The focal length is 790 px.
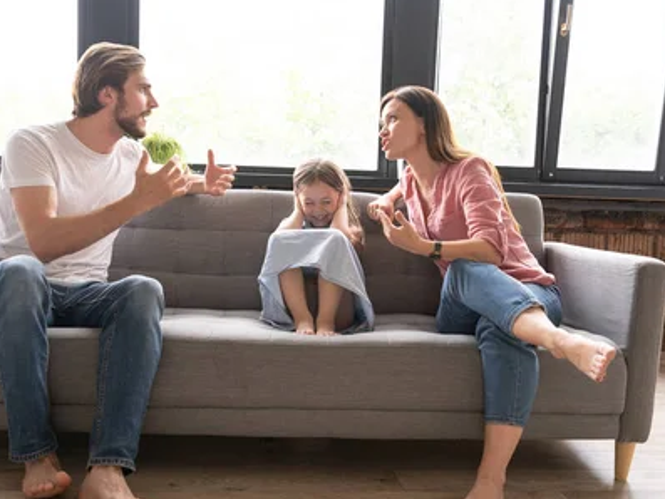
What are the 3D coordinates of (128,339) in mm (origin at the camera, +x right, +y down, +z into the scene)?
(-507, 222, 1941)

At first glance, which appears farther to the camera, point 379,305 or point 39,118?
point 39,118

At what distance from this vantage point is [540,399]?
2.14 meters

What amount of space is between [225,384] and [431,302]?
0.92 metres

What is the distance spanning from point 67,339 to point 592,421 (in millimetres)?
1424

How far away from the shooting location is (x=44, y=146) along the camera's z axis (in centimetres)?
218

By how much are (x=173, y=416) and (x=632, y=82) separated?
2978 mm

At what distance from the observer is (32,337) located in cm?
189

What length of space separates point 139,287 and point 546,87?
102 inches

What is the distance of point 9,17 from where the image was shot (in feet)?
12.2

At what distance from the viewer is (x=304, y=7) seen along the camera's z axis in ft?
12.5

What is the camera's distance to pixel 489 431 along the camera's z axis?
2.02 meters

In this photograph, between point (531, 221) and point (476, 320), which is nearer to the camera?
point (476, 320)

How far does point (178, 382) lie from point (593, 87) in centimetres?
279

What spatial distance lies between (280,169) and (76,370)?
1.98 metres

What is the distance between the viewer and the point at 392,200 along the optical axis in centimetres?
266

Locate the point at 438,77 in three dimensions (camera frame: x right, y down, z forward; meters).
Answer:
(0.51, -0.83, 3.90)

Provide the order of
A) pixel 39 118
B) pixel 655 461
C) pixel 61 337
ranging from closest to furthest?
pixel 61 337 < pixel 655 461 < pixel 39 118

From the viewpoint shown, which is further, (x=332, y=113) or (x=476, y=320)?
(x=332, y=113)

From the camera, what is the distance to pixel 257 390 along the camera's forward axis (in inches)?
81.6

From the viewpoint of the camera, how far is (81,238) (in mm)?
2073

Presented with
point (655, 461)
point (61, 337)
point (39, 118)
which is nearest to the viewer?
point (61, 337)

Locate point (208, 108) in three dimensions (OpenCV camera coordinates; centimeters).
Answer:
(-60, -68, 382)
